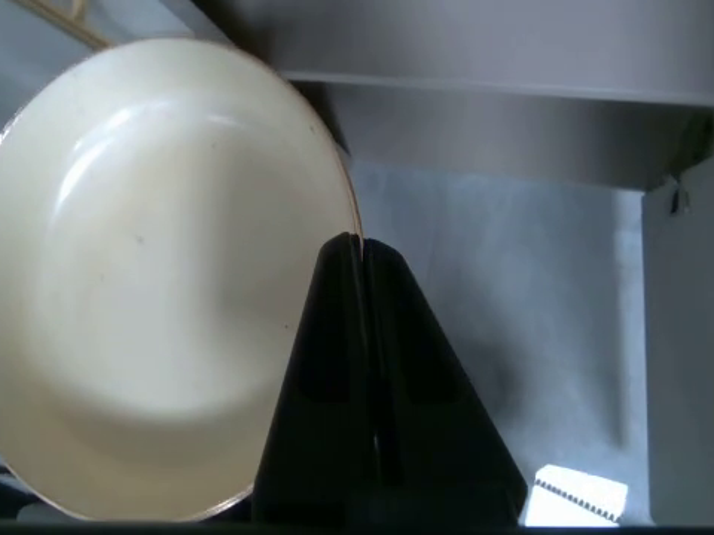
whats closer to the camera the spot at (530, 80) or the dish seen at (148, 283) The dish seen at (148, 283).
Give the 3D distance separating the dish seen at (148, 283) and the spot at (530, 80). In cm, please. 33.9 cm.
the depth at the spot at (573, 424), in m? 0.787 m.
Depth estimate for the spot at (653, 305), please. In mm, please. 616 mm.
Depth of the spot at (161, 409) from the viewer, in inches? 7.3 in.
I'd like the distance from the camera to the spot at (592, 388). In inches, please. 30.9 in.
